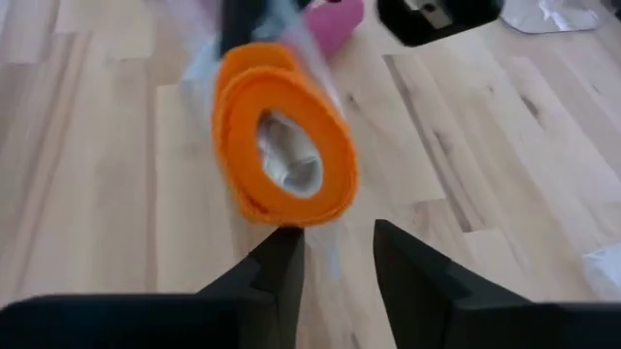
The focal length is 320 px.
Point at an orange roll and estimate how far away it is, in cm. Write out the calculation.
Pixel: (264, 83)
Opposite edges: (246, 45), (312, 224)
Apparent span = sqrt((312 - 246)^2 + (224 - 45)^2) = 191 px
Actual span: about 5.5 cm
Distance from the camera = focal length * actual span / apparent span = 320 * 5.5 / 191 = 9.2 cm
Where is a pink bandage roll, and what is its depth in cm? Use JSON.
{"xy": [333, 19], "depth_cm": 29.1}
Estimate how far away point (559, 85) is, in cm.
33.9
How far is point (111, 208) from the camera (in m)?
0.22
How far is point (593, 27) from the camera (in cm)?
39.8
